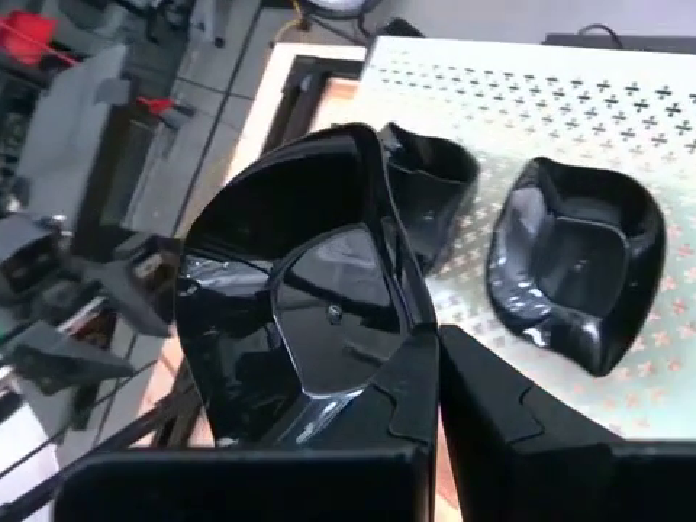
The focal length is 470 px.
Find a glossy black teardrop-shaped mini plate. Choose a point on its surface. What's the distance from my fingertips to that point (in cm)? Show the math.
Where the fingertips would meet: at (444, 342), depth ≈ 10.9 cm
Glossy black teardrop-shaped mini plate: at (577, 253), depth ≈ 23.8 cm
Ahead = object depth − fingertip depth = 23.8 − 10.9 = 12.9 cm
Right of the fingertips ≈ 8.0 cm
Down from the fingertips ≈ -2.3 cm
Straight-line distance = √(ahead² + right² + down²) = √(12.9² + 8.0² + (-2.3)²) = 15.4 cm
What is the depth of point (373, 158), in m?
0.128
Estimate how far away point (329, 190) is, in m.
0.137
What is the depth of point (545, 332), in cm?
22.8
